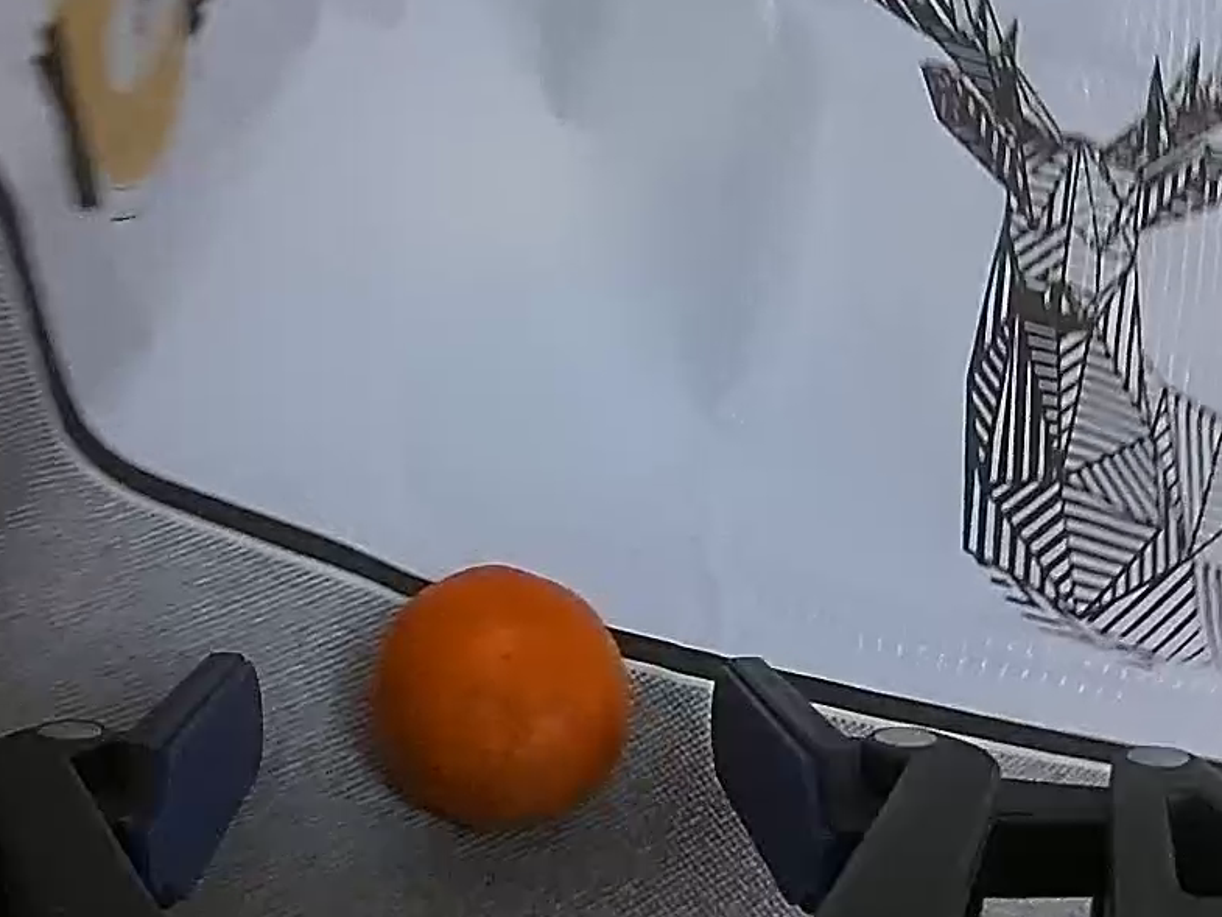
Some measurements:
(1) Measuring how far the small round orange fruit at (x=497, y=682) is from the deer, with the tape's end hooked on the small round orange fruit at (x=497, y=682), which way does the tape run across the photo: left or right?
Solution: Right.
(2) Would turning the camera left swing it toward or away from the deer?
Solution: Away from.
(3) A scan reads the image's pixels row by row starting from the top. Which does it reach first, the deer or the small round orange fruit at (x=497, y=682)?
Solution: The deer.
